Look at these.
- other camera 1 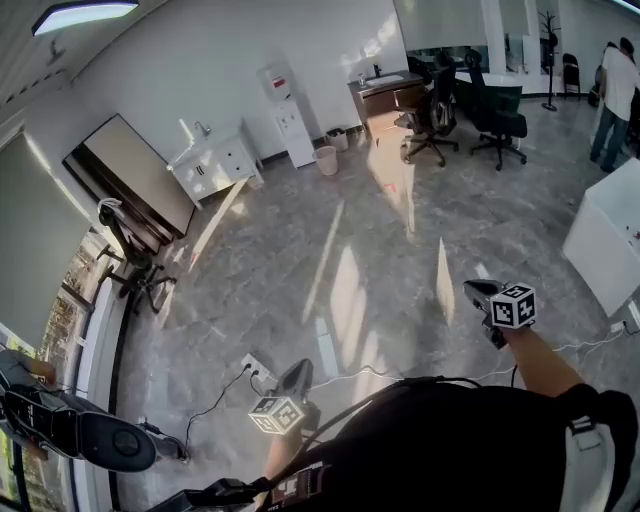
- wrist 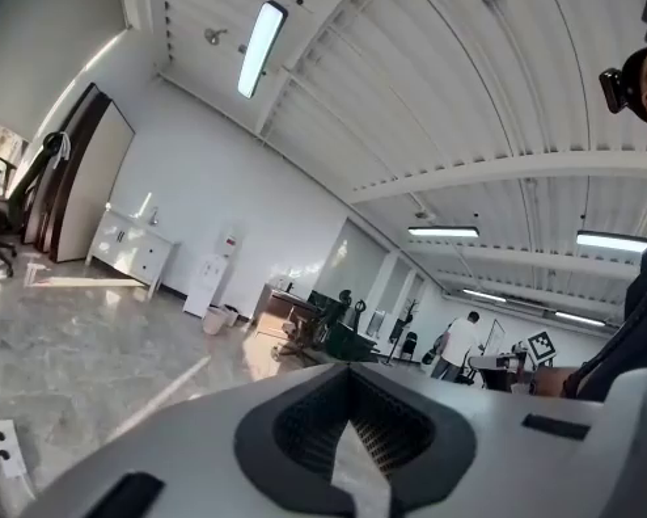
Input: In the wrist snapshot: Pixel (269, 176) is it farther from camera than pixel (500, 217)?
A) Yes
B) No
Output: A
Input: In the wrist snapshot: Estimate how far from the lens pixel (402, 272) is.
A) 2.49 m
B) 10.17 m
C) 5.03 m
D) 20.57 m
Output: C
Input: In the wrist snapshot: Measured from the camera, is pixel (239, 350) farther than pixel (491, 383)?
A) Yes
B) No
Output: A
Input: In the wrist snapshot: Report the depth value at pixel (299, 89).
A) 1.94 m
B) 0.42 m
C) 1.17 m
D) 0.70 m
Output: A
